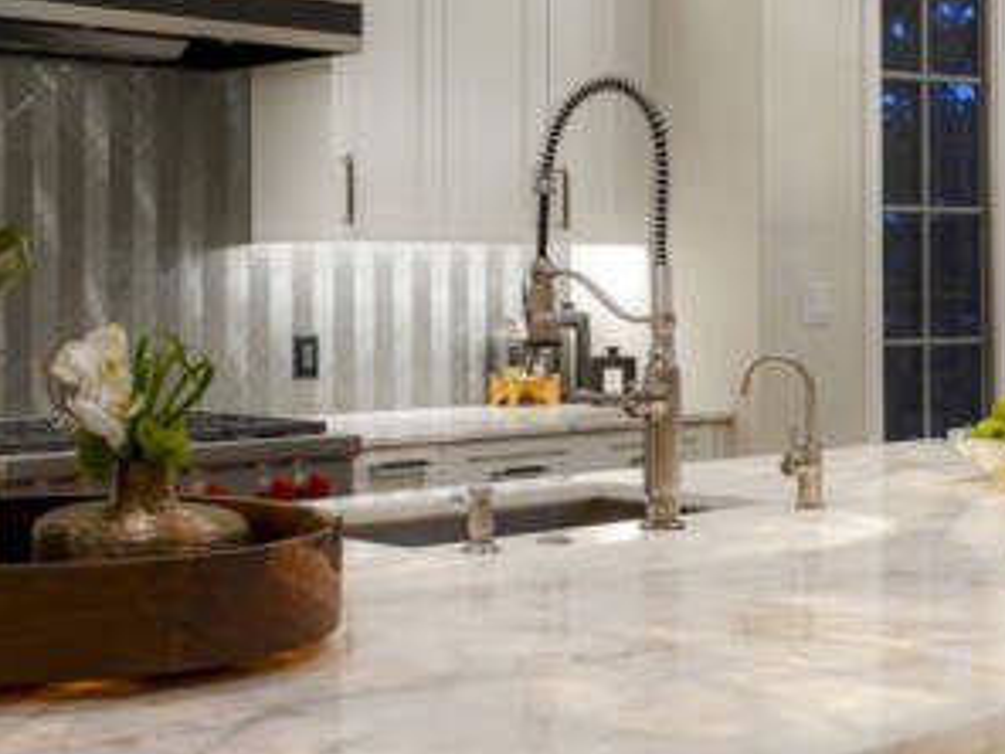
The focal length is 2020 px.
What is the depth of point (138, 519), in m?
1.64
